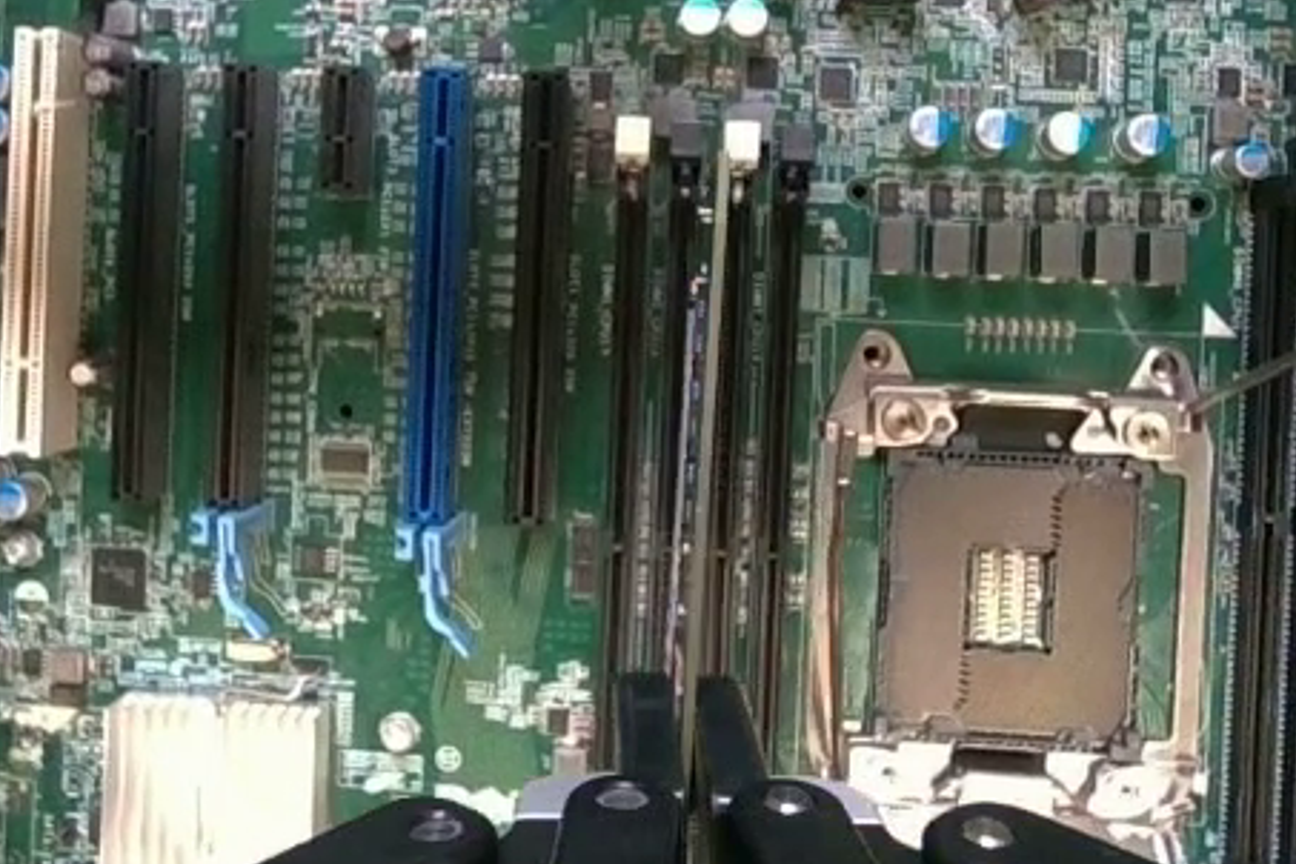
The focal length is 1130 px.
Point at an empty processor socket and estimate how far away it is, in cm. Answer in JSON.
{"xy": [1019, 590], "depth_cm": 22.4}
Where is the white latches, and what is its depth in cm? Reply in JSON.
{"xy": [636, 133], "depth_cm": 21.1}
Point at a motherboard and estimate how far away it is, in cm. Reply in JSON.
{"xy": [344, 359], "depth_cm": 23.4}
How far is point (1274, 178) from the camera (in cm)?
21.5
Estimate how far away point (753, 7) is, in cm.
22.0
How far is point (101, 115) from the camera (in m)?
0.236
